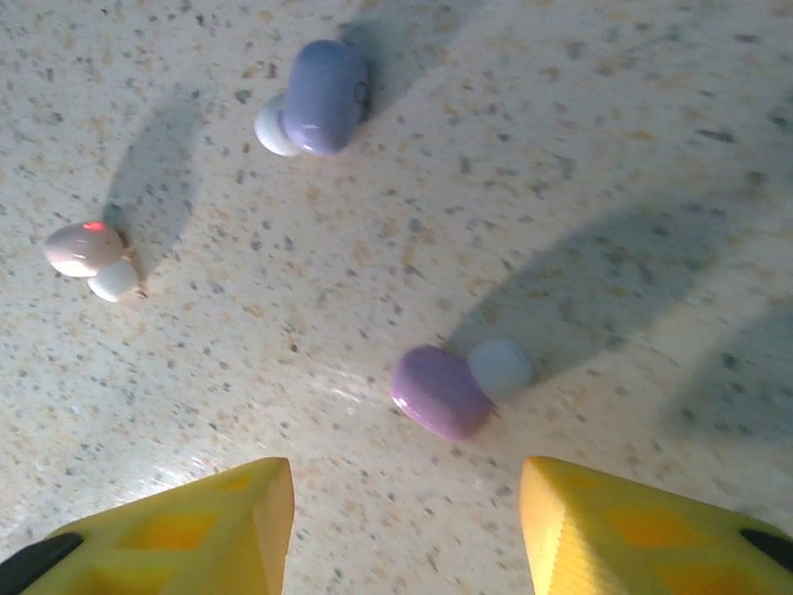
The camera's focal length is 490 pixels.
[request] If I want a cropped picture showing the lavender earbud @ x=320, y=98 without the pink-white earbud @ x=91, y=254, should I cut from the left or right side?
A: left B: right
[reply] A
[request] If you tore the picture into two strips with a vertical tear separating the lavender earbud @ x=320, y=98 from the purple earbud @ x=445, y=391, which strip would the purple earbud @ x=445, y=391 be on, the right or left strip?
A: right B: left
[reply] A
[request] From the camera's view, to sweep the pink-white earbud @ x=91, y=254 away from the gripper, do you sweep to the left?
A: no B: yes
[reply] B
[request] Scanning this photo from bottom to top, which of the purple earbud @ x=445, y=391 or the pink-white earbud @ x=91, y=254 do you reach last?
A: the purple earbud B: the pink-white earbud
[reply] B
